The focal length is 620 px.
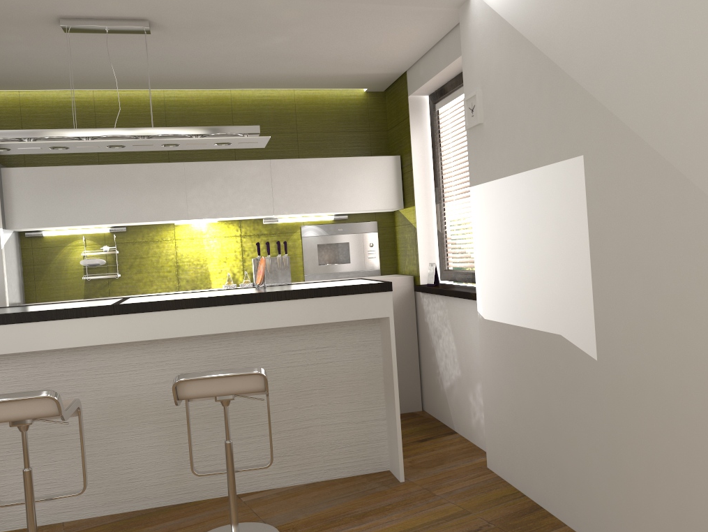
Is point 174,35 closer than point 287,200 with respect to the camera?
Yes

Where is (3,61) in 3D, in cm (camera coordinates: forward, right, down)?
(391, -222, -130)

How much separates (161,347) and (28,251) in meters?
2.00

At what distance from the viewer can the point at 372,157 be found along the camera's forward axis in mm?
4969

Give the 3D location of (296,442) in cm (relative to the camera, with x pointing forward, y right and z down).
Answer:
(356, -33, 102)

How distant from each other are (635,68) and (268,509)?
2.66 m

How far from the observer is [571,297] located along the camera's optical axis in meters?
2.68

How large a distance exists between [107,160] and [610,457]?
4.07 m

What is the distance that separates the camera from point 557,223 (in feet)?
8.99

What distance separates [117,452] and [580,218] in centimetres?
262

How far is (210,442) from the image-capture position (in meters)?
3.44

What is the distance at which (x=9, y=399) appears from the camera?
94.7 inches

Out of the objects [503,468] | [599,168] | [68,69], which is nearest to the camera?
[599,168]

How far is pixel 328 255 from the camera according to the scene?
206 inches

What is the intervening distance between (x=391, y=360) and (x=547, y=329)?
3.10 ft

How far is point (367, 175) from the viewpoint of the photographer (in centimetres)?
496

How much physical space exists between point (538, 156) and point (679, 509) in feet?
5.07

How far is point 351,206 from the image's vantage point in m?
4.93

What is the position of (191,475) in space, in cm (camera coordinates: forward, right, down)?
(342, -90, 116)

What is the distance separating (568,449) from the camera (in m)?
2.79

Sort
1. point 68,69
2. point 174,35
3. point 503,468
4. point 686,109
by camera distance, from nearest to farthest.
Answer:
point 686,109 → point 503,468 → point 174,35 → point 68,69

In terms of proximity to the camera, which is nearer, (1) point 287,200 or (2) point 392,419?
(2) point 392,419
